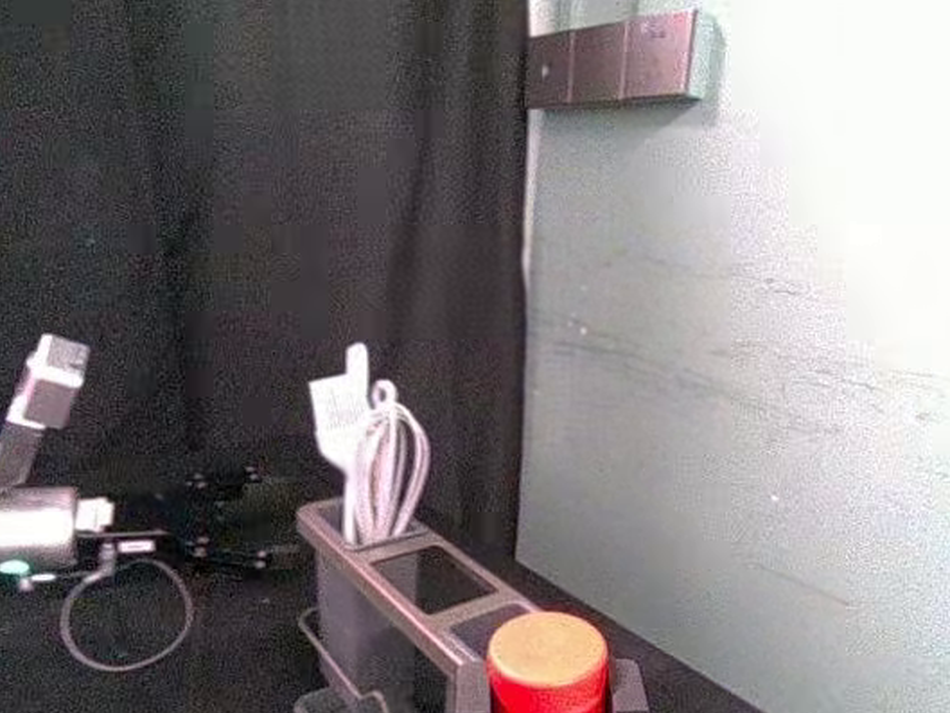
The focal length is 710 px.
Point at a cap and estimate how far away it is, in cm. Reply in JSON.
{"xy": [550, 685], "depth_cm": 13.7}
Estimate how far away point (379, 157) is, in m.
0.939
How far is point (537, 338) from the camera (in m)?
1.068
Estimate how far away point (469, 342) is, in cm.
106.8
